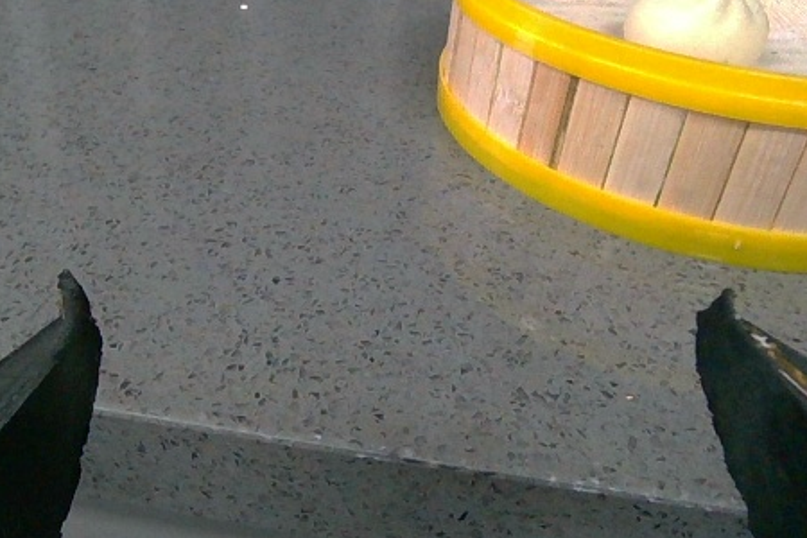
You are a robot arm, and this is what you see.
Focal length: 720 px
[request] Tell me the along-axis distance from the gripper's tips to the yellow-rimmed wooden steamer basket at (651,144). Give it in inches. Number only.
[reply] 5
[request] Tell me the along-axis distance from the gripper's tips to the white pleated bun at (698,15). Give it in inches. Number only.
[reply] 8
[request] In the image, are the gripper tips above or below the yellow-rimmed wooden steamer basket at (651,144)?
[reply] Below
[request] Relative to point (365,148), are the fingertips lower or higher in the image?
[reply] Lower
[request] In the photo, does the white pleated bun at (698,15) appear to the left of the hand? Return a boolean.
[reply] False
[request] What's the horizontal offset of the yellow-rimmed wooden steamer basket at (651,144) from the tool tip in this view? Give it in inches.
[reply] right 4
